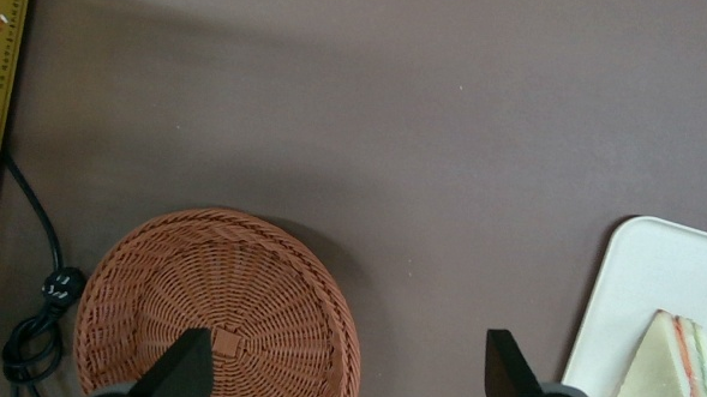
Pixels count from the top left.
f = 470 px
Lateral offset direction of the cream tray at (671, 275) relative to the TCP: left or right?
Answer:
Right
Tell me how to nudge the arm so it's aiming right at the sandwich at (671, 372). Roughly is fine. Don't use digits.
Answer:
Two hundred eighty-eight millimetres to the right; one hundred seventy-four millimetres down
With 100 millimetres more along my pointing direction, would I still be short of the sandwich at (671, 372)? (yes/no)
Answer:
Yes
